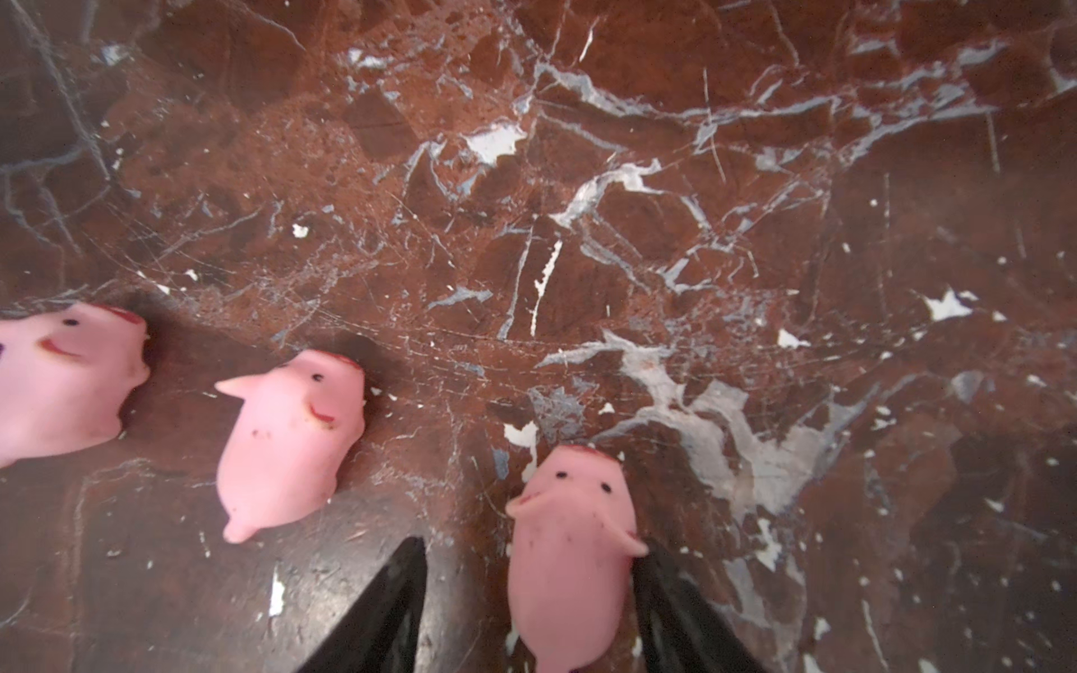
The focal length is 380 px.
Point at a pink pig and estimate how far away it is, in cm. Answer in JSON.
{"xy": [578, 543], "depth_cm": 8.9}
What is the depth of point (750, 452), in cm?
11.5
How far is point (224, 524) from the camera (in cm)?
12.1
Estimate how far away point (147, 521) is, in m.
0.123
